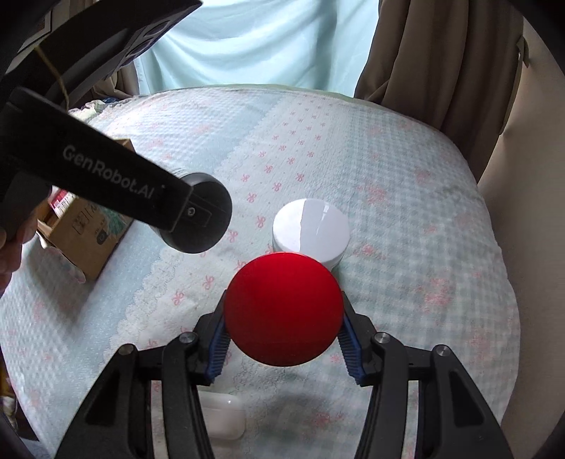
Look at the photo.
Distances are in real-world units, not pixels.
### distance the spot at pixel 423,171 and the spot at pixel 268,212
Roughly is fine. Write numbers in words.
Twenty-nine centimetres.

### distance the spot at pixel 378,336 and the spot at pixel 449,262
Roughly is fine. Write numbers in words.
Twenty-three centimetres.

### distance the spot at pixel 119,310 and the spot at pixel 102,273
Roughly is fine. Write numbers in words.
Seven centimetres.

### Give me the range from the camera to the spot at pixel 378,336. Roughly is fine. Write numbers in words.
Seven centimetres.

### Taking 9 centimetres as the threshold, is the spot at pixel 449,262 beyond it from the camera?
Yes.

### Is the spot at pixel 423,171 farther from the camera than the spot at pixel 268,212, or is it the other way around?
The spot at pixel 423,171.

